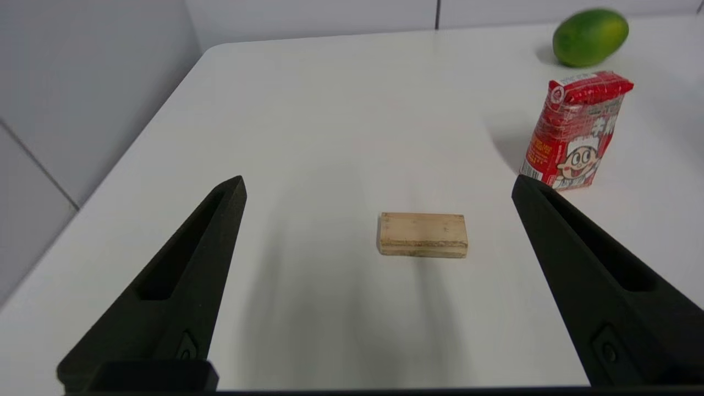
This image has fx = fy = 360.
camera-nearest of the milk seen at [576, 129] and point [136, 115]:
The milk seen at [576, 129].
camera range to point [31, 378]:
20.7 cm.
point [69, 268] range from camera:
26.5 cm.
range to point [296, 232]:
27.7 cm.
